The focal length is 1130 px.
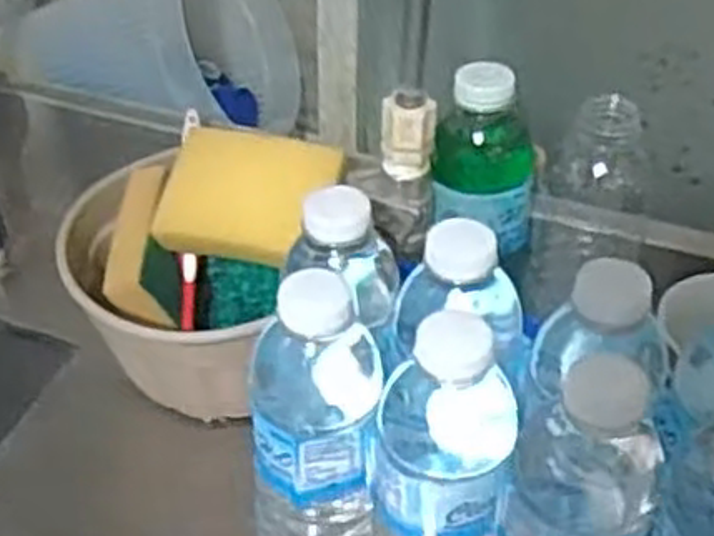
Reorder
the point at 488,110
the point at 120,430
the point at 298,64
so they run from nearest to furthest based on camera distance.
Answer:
1. the point at 488,110
2. the point at 120,430
3. the point at 298,64

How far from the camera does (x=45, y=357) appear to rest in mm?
801

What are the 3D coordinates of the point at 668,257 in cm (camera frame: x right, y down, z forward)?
(17.8, -0.6, 65.6)

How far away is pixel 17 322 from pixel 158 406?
0.588 ft

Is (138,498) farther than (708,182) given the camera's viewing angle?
No

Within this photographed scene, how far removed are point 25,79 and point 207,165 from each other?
0.670 feet

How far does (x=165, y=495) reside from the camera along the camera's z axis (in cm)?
64.2

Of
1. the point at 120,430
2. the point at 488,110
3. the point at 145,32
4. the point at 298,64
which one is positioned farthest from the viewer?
the point at 298,64

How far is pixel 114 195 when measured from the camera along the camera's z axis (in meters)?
0.704

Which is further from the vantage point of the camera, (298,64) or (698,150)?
(298,64)

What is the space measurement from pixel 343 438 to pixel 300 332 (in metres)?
0.059

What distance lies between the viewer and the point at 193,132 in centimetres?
69.3

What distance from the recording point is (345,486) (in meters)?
0.511

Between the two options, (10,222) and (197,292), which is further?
(10,222)

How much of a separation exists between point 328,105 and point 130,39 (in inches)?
5.70

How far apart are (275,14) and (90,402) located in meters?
0.324

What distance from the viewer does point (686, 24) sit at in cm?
72.3

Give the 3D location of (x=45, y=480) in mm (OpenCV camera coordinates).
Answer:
(-180, 123, 641)

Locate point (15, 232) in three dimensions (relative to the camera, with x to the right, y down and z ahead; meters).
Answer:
(-0.254, -0.027, 0.827)

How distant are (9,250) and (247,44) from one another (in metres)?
0.234

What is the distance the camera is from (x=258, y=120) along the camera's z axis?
0.841m

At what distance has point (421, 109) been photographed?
579 millimetres

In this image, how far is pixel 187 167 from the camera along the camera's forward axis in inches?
27.00
